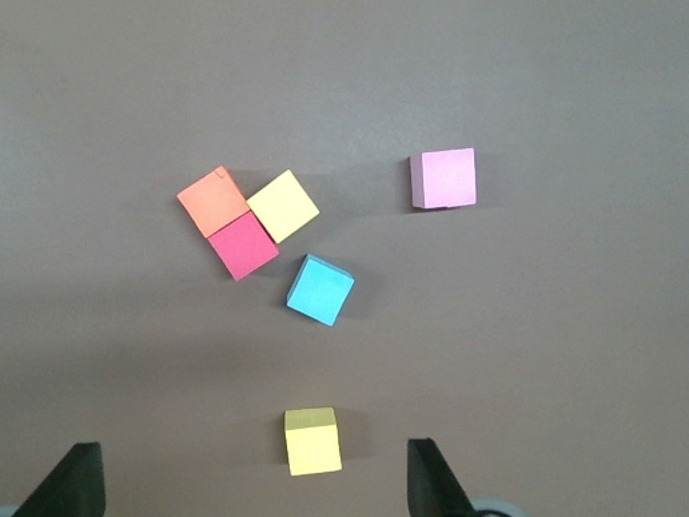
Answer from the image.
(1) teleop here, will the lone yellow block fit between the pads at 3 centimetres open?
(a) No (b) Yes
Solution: a
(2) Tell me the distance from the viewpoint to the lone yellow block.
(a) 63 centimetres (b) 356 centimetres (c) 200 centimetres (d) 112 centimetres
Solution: a
